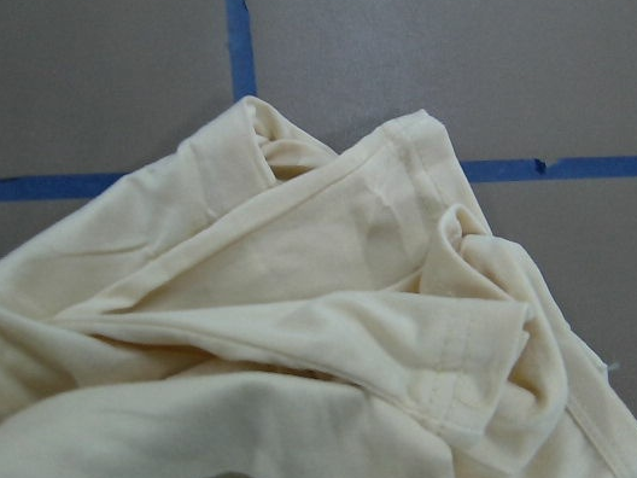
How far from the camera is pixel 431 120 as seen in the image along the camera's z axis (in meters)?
0.227

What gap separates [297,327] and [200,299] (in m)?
0.038

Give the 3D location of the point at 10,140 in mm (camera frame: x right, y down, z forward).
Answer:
(-119, -38, 215)

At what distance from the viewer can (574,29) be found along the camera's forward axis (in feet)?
0.885

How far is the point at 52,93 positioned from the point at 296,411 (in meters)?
0.156

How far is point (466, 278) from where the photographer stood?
0.698 feet

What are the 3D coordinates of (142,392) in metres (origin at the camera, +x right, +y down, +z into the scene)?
(-0.058, 0.051, 0.182)

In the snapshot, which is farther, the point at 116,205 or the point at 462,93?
the point at 462,93

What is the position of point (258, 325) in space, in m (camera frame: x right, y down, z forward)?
(-0.021, 0.030, 0.195)

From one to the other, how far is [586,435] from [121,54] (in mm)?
237

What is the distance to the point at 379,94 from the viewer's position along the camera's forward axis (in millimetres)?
245

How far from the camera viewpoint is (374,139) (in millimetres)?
225

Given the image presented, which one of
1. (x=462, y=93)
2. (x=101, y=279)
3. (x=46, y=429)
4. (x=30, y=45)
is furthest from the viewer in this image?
(x=462, y=93)

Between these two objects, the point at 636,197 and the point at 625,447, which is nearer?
the point at 625,447

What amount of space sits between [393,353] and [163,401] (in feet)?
0.263

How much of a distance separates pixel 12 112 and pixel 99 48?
0.141 ft

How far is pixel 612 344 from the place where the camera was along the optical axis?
0.237 meters

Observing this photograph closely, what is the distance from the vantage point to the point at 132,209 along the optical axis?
209mm

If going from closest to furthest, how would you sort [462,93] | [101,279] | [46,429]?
[46,429]
[101,279]
[462,93]

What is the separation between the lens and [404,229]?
0.745 feet

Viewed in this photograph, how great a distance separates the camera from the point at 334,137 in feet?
0.780

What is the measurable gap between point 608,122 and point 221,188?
0.181m

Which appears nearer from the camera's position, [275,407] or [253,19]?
[275,407]
